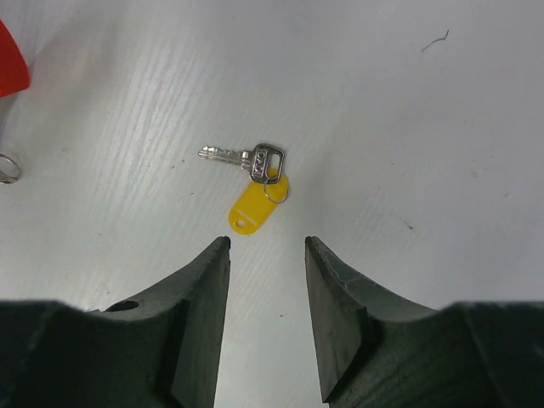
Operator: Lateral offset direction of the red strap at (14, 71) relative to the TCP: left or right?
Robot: For the red strap at (14, 71), it's left.
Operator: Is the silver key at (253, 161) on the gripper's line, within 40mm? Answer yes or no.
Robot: Yes
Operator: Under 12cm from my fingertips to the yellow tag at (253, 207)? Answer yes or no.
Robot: Yes
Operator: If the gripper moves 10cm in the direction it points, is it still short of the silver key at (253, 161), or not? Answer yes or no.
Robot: No
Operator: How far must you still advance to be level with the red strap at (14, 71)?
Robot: 9.7cm from the fingertips.
